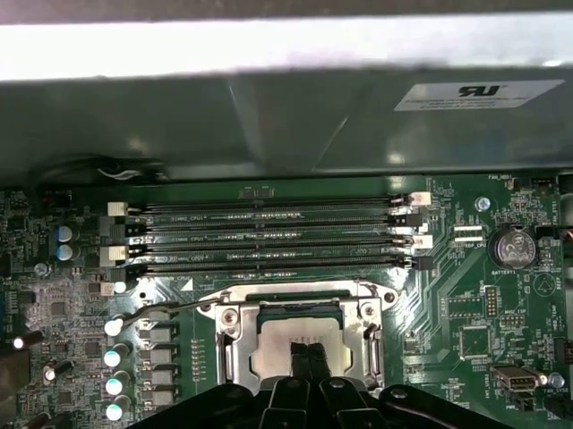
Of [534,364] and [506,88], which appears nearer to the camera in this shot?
[506,88]

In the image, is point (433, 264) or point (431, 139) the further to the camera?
point (433, 264)

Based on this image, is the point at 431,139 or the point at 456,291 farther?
the point at 456,291

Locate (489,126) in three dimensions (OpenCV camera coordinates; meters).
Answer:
(0.059, -0.027, 0.102)

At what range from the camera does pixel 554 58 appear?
0.117 feet

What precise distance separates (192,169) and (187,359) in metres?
0.10

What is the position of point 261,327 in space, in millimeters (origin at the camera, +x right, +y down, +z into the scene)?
(-12, 53, 173)

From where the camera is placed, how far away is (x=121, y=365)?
0.18m

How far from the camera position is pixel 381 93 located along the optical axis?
76 millimetres

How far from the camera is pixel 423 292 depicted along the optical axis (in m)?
0.18

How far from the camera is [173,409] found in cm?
9.3

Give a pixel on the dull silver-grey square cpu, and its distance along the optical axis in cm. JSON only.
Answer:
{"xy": [275, 346], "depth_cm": 17.3}

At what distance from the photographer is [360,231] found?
0.596 ft

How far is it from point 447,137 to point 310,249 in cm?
8.9

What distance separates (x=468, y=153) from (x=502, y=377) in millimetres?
118

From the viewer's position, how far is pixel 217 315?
0.18m

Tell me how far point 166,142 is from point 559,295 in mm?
209

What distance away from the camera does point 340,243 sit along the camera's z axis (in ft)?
0.60
